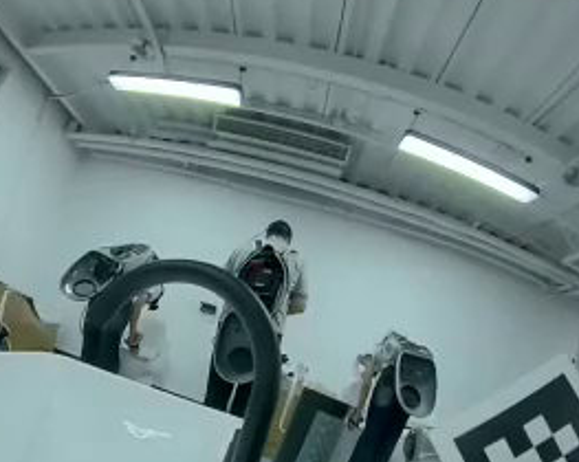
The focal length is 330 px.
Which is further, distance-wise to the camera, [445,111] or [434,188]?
[434,188]

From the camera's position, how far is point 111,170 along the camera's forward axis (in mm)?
4023

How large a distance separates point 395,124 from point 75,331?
3972mm

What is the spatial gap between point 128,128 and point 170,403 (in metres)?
4.00

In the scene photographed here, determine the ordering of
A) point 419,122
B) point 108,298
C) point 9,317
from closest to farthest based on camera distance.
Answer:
point 108,298
point 9,317
point 419,122

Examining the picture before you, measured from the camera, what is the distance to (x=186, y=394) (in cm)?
309.8

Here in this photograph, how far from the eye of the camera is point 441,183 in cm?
355.1

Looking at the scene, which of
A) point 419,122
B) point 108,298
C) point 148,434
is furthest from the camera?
point 419,122

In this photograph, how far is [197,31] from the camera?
8.393ft

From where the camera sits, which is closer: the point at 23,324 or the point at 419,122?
the point at 23,324

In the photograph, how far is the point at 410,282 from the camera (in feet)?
12.19

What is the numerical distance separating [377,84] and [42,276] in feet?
13.39

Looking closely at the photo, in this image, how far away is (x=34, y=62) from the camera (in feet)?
9.06

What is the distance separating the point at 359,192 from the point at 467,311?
1.84 m

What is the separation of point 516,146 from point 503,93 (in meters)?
0.40

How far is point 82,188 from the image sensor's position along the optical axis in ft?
12.86

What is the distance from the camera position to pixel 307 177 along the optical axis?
11.670 ft

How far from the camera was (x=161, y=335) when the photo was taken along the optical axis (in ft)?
10.03

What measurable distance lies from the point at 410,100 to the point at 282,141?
128.6 centimetres

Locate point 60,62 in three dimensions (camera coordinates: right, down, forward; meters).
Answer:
(-2.228, -1.893, 2.981)

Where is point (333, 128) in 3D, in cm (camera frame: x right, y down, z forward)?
(39.1, -90.9, 306.2)

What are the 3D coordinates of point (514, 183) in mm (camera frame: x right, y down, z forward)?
(1796, -460, 2581)

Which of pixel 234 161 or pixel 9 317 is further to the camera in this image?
pixel 234 161
